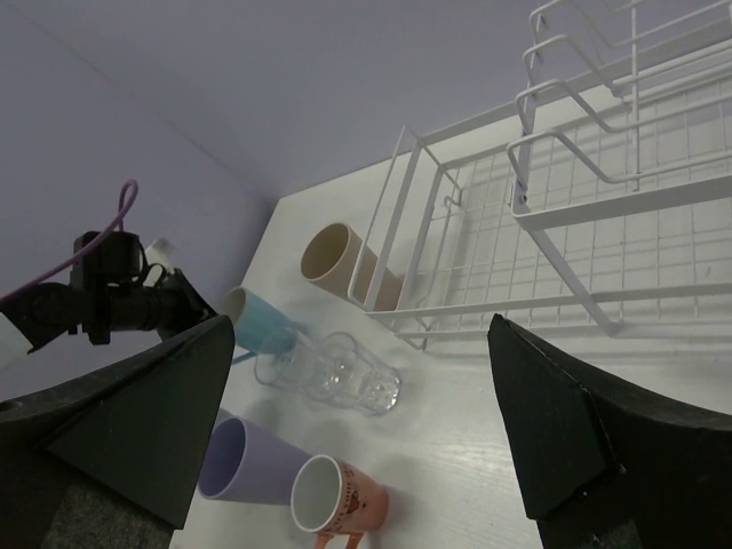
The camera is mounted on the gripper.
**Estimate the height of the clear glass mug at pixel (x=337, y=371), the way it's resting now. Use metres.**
0.019

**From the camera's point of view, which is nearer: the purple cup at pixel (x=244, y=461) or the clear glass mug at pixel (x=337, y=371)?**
purple cup

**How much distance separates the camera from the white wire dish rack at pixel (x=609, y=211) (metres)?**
0.210

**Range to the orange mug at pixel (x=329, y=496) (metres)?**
0.462

